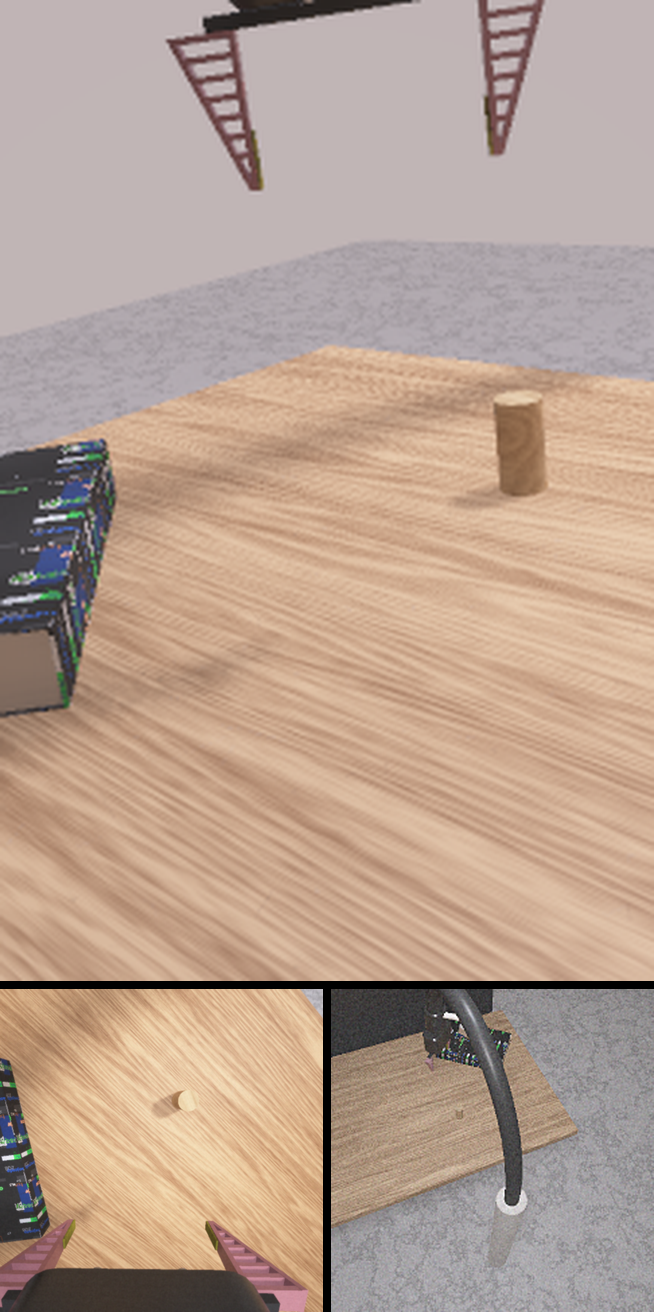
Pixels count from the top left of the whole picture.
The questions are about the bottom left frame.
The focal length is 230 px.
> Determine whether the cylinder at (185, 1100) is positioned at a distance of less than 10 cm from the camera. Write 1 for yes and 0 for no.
0
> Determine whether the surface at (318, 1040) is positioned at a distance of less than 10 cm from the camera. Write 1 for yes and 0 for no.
0
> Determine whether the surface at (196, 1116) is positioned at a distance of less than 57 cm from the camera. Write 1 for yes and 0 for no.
1
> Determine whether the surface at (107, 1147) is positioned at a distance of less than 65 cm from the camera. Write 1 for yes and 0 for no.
1
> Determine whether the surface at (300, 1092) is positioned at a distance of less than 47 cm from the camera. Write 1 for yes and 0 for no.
1
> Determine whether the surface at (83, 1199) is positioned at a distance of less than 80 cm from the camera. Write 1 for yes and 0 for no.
1
